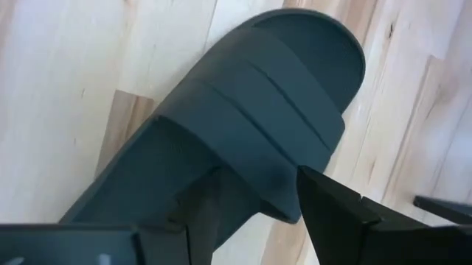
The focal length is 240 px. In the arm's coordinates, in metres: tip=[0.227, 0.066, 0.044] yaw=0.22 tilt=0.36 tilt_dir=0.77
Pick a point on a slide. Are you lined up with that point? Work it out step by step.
Slide: at (243, 140)
Where the gripper would land: (258, 172)
Error right in the picture: about -0.007 m
Error up in the picture: about 0.016 m
Picture right, in the arm's axes = (cos(yaw), sin(yaw)) = (cos(0.22), sin(0.22)) = (0.976, 0.218)
Picture up, in the arm's axes = (-sin(yaw), cos(yaw)) = (-0.218, 0.976)
Move = error right * picture right + error up * picture up = -0.007 * (0.976, 0.218) + 0.016 * (-0.218, 0.976) = (-0.010, 0.014) m
Target = tip + move = (0.227, 0.066) + (-0.010, 0.014) = (0.217, 0.080) m
Distance to move = sqrt((-0.010)^2 + 0.014^2) = 0.017 m
Lined up (within 0.02 m)? 0.017 < 0.02, so yes
